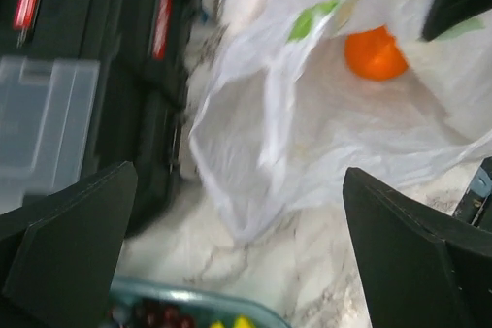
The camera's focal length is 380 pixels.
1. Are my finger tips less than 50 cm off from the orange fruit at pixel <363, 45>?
yep
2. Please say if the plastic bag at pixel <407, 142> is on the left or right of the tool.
right
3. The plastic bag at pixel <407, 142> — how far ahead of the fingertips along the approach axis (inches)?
8.0
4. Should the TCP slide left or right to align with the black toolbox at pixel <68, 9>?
left
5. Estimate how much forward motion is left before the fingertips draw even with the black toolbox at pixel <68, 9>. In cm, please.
19.8
